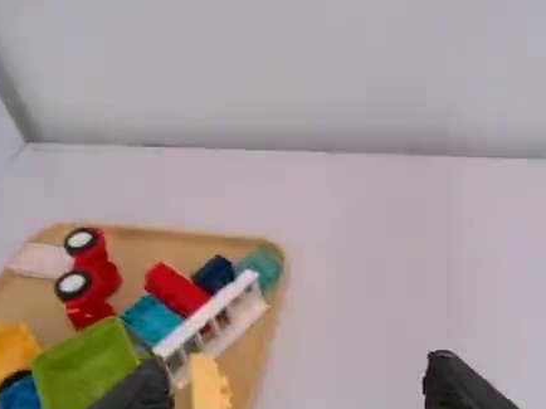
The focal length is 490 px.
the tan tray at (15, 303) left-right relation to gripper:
Left.
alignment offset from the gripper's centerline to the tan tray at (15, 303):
Left 25 centimeters, down 20 centimeters.
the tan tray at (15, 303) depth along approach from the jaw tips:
28 centimeters.
